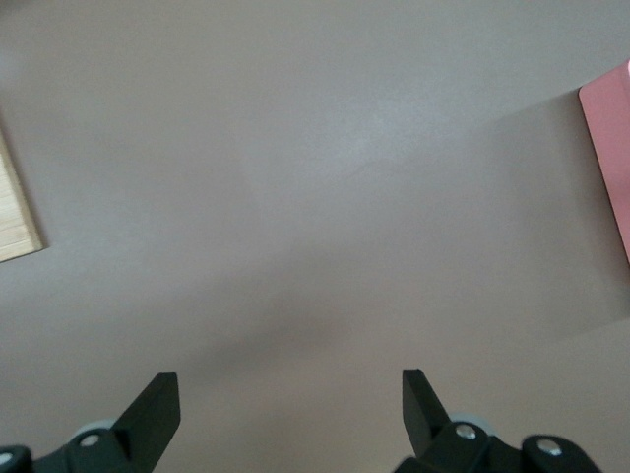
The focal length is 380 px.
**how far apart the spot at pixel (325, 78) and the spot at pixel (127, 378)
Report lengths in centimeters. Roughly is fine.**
approx. 54 cm

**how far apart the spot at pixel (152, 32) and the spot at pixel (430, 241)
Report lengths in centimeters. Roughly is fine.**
approx. 49 cm

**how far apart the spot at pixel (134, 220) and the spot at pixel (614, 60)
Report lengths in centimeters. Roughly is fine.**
approx. 71 cm

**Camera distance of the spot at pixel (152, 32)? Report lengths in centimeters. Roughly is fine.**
approx. 53 cm

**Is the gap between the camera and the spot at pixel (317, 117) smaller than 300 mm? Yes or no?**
no

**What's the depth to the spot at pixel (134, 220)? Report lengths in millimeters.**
approx. 557 mm

